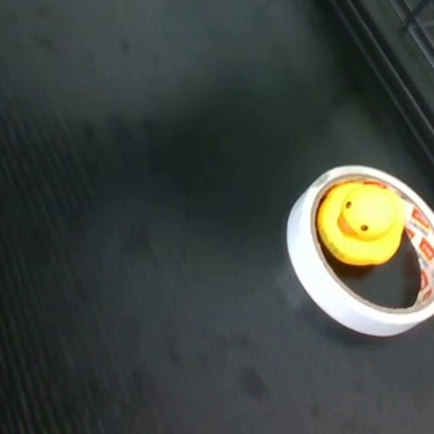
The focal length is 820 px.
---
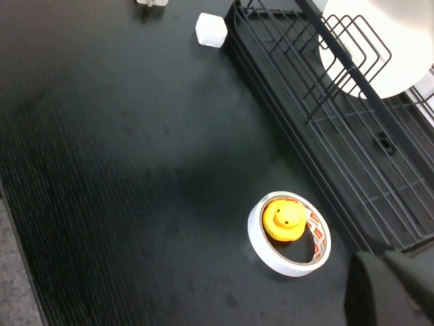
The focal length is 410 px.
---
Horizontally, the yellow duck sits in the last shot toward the right.
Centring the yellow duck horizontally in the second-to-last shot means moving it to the left.
